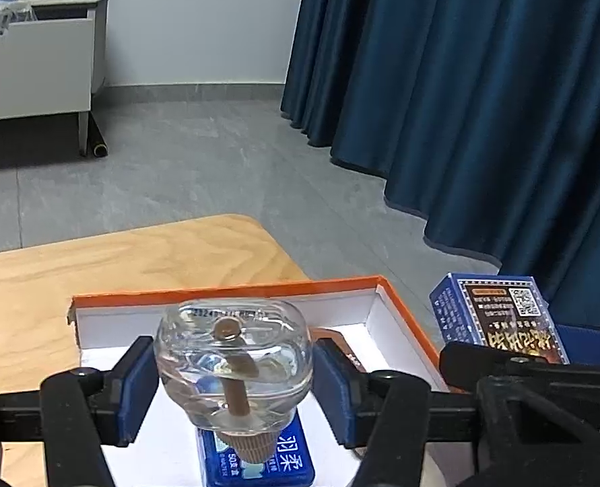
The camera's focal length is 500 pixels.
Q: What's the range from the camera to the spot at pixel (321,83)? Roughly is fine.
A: about 155 centimetres
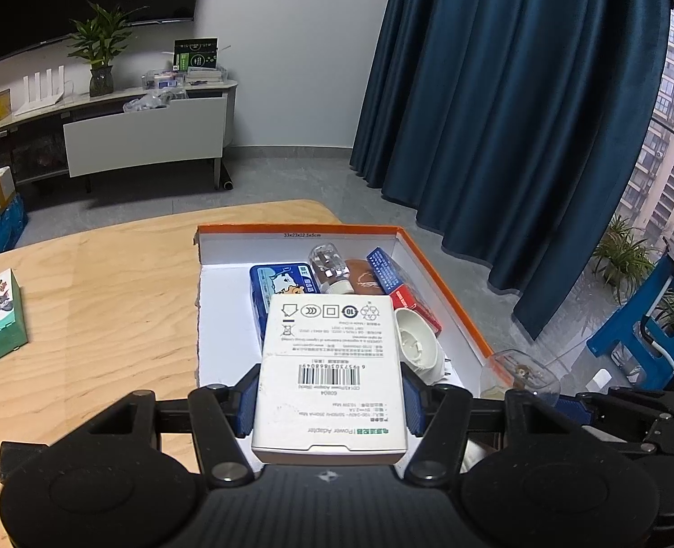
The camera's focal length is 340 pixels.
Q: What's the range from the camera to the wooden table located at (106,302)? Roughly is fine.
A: about 27 centimetres
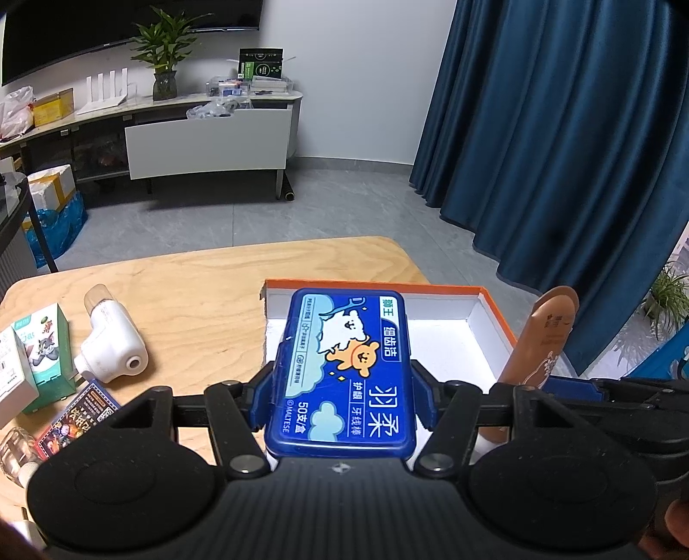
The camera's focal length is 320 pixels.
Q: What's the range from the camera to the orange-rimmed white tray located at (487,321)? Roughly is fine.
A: about 31 centimetres
